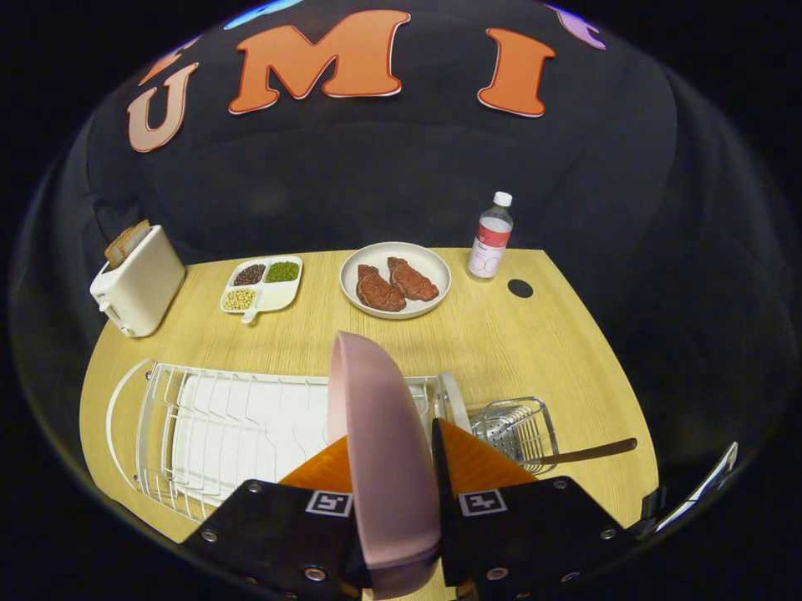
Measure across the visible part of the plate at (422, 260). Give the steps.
Physical size ≈ 18.7 cm
Edges: (340, 280), (450, 280)
Apparent size = 450 − 340 = 110 px
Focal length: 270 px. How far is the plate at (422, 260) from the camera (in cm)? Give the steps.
Distance from the camera = focal length × physical size / apparent size = 270 × 18.7 / 110 = 45.9 cm
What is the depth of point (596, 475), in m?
0.226
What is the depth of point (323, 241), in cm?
58.8
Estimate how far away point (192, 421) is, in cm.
25.0
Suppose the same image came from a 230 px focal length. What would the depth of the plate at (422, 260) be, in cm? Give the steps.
Distance from the camera = focal length × physical size / apparent size = 230 × 18.7 / 110 = 39.1 cm
